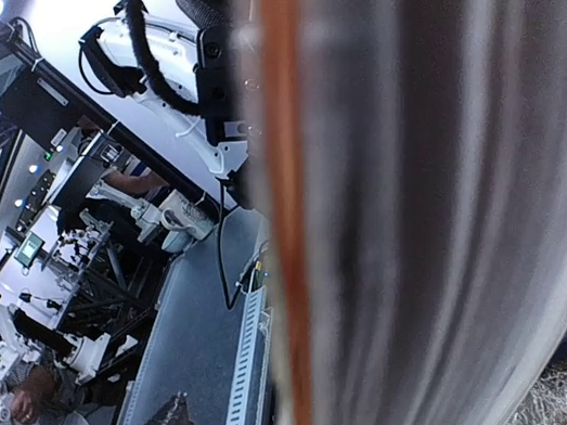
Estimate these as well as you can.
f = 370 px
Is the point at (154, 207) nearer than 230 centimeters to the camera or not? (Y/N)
Y.

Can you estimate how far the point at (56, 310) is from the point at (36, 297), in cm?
26.9 centimeters.

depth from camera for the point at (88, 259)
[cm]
340.1 centimeters.

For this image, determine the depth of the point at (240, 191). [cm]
59.1 centimeters.

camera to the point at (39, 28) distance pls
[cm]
64.2 centimeters.

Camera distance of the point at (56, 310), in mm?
3114 millimeters.

